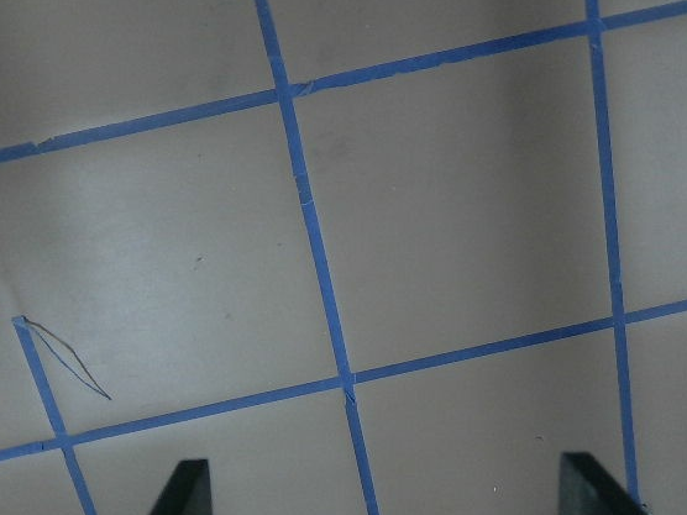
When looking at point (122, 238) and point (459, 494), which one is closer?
point (122, 238)

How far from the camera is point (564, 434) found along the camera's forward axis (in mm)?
514

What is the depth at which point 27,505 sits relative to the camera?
497mm

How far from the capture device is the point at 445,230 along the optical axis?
46.3 cm

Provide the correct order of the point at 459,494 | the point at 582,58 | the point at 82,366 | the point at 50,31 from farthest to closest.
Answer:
the point at 459,494
the point at 82,366
the point at 582,58
the point at 50,31

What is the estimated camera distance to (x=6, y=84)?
0.416 meters

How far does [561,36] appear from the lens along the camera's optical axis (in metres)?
0.433

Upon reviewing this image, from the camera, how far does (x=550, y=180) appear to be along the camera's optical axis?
0.459 meters

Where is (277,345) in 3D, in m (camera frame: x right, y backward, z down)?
(-0.055, -0.477, 0.073)

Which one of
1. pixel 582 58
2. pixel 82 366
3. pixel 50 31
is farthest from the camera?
pixel 82 366

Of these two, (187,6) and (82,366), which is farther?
(82,366)

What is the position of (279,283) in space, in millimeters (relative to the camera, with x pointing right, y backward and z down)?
(-51, -464, 21)

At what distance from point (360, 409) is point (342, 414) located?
16 mm

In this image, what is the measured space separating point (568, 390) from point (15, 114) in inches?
19.65

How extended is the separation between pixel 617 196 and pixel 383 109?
203mm

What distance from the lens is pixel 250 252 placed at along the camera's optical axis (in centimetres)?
45.7

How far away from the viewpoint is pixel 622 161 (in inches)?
18.06

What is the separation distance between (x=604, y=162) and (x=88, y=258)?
415 mm

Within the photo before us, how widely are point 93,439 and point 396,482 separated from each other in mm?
266

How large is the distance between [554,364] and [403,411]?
0.136 meters

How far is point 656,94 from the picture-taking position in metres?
0.448

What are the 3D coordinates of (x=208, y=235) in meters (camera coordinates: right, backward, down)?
(-0.106, -0.451, -0.017)

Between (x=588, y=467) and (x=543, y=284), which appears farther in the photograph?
(x=543, y=284)
